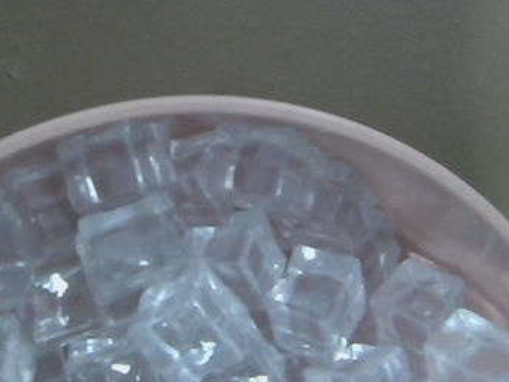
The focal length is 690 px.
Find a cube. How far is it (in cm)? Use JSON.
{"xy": [118, 164], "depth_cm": 18.8}
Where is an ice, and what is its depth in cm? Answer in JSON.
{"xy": [485, 369], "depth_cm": 18.2}
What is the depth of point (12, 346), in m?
0.19
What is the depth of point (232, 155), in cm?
18.9
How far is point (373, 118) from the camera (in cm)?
25.4
